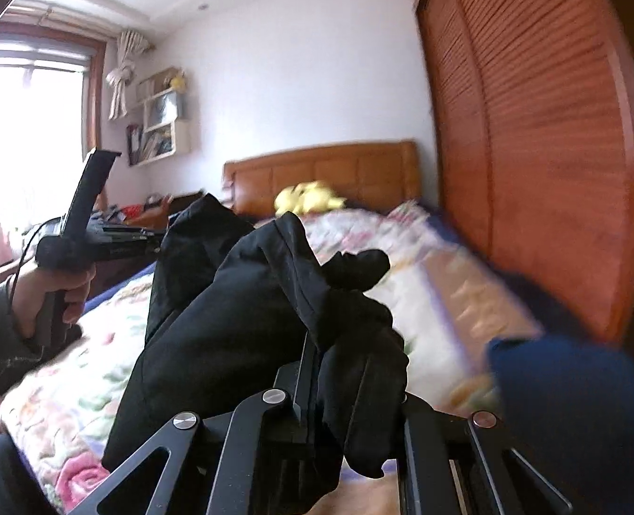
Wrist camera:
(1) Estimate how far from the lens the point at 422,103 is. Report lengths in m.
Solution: 1.883 m
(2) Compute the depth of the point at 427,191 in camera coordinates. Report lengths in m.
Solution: 1.987 m
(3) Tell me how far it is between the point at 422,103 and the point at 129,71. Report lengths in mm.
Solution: 2452 mm
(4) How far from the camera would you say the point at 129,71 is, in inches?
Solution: 69.0 in
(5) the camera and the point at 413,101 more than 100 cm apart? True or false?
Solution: True
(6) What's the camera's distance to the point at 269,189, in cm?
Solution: 206.9 cm
